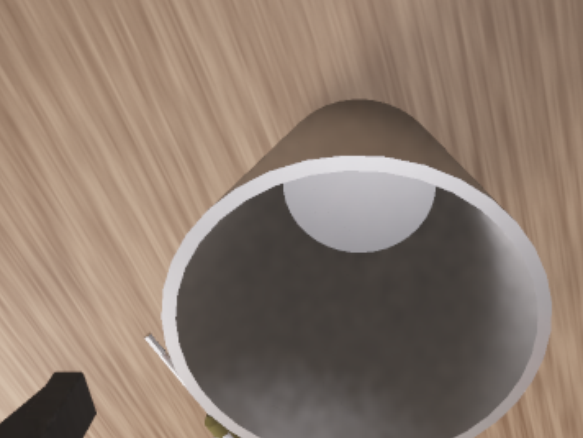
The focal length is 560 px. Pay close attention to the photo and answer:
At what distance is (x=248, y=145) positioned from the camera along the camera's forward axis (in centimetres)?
19.8

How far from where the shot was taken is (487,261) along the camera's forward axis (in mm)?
145

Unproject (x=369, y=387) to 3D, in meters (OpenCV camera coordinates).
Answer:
(0.023, 0.049, 0.158)

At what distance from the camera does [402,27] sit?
0.570ft

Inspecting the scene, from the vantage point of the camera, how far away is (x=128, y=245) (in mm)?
222

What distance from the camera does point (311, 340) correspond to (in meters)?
0.171

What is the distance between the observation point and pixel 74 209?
8.57 inches

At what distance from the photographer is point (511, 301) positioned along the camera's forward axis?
0.130 metres

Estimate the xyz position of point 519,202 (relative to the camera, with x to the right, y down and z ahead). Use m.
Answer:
(0.084, -0.006, 0.195)

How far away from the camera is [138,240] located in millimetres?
221

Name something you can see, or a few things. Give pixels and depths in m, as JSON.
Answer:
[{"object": "cup", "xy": [357, 297], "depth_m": 0.188}]
